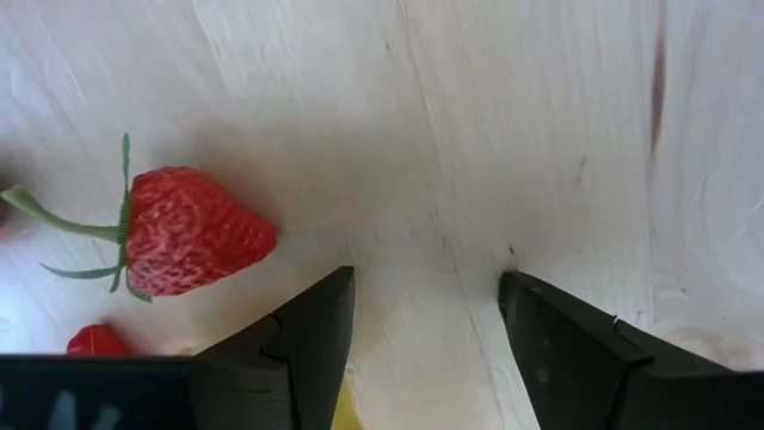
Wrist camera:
how far to the strawberry near (189, 234) from gripper tips in each direction

Left 5.1 cm / up 2.5 cm / back 2.2 cm.

